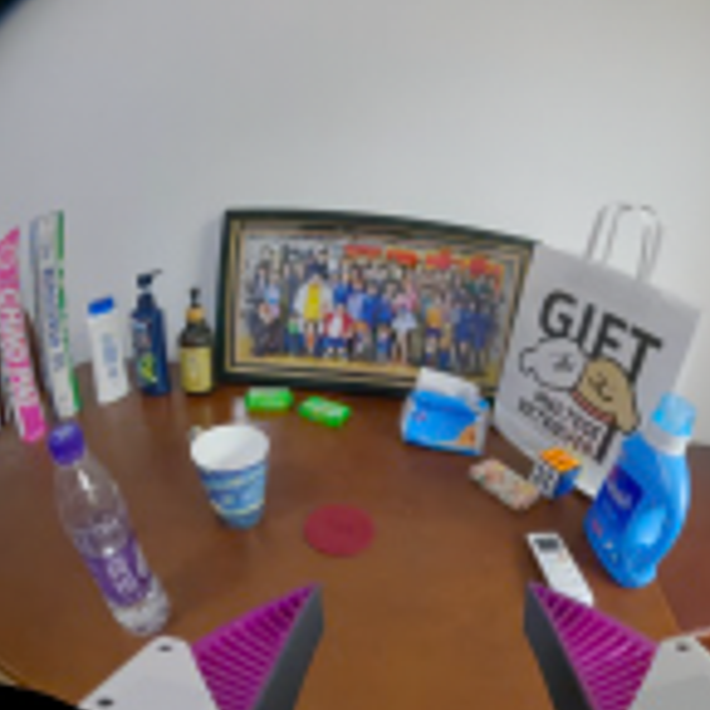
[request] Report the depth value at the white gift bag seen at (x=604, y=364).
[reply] 54.4 centimeters.
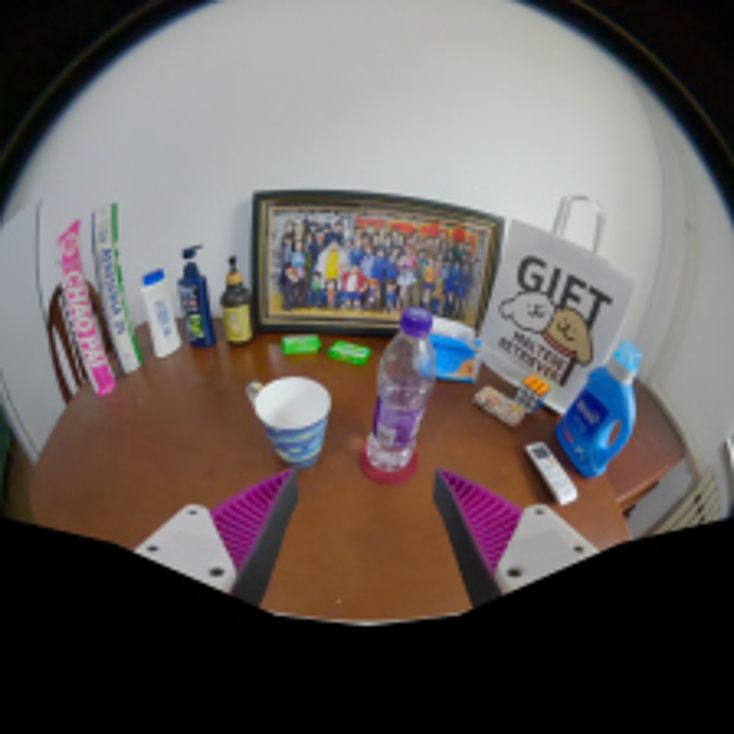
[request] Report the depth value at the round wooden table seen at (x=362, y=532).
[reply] 31.0 centimeters.
